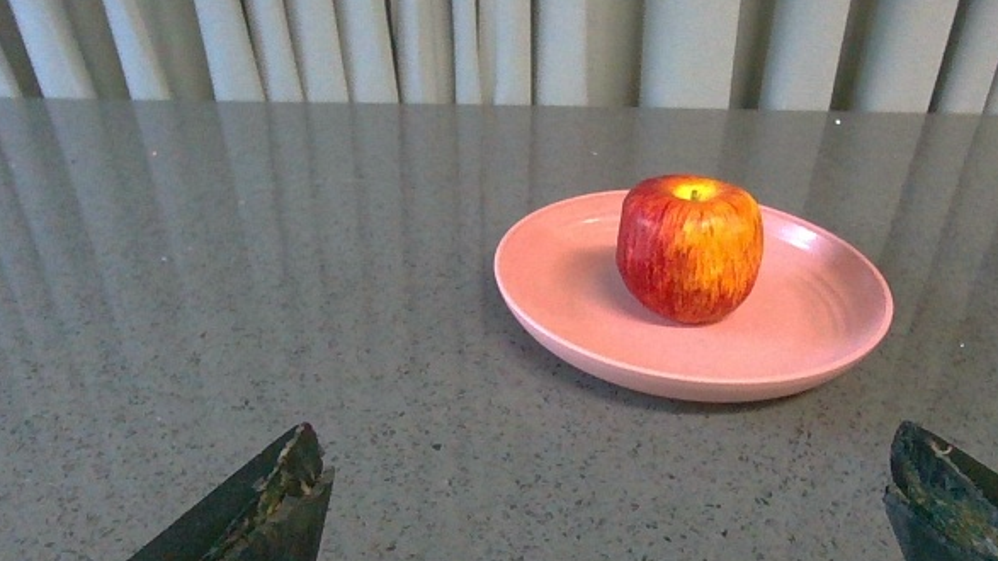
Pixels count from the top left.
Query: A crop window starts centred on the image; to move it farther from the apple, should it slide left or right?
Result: left
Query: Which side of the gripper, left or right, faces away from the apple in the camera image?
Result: left
